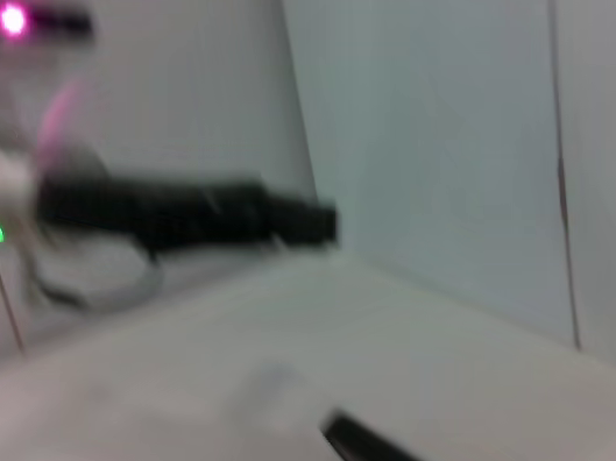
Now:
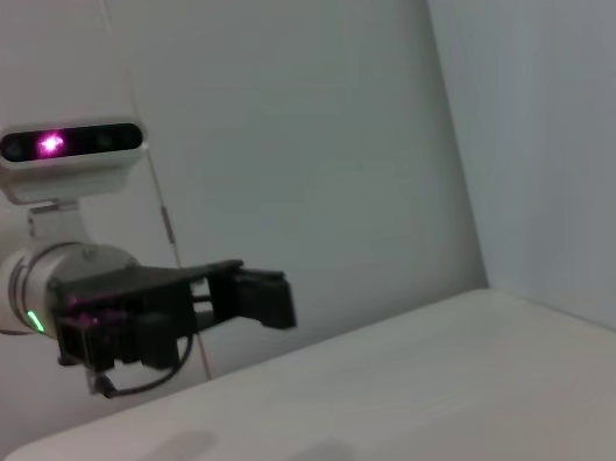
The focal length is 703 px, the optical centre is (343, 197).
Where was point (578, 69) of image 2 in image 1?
[420, 11]
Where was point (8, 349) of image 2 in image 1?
out of view
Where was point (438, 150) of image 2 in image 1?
[276, 82]
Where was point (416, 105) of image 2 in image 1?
[254, 31]
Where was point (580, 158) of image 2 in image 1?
[416, 104]
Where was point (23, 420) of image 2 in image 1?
out of view
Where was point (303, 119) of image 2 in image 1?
[125, 37]
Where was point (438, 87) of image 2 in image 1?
[278, 14]
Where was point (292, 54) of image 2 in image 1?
out of view
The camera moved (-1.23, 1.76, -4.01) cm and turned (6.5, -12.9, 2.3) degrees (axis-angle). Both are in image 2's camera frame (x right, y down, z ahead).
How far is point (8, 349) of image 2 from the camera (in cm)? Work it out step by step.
Match in image 1: out of view, so can't triangulate
Estimated depth ~ 76.1 cm
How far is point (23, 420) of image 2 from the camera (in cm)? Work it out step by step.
Match in image 1: out of view, so can't triangulate
Estimated depth ~ 77.5 cm
